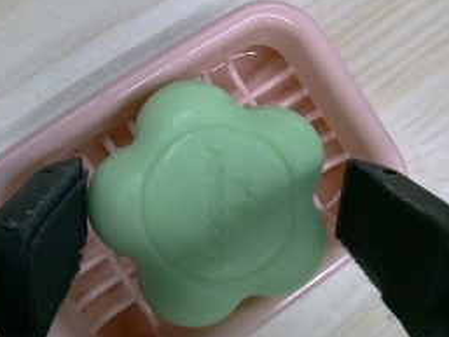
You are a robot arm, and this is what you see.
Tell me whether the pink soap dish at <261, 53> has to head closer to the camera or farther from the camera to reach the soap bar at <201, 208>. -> closer
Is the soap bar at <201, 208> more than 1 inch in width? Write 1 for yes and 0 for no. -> 1
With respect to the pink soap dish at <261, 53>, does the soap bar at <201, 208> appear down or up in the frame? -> down
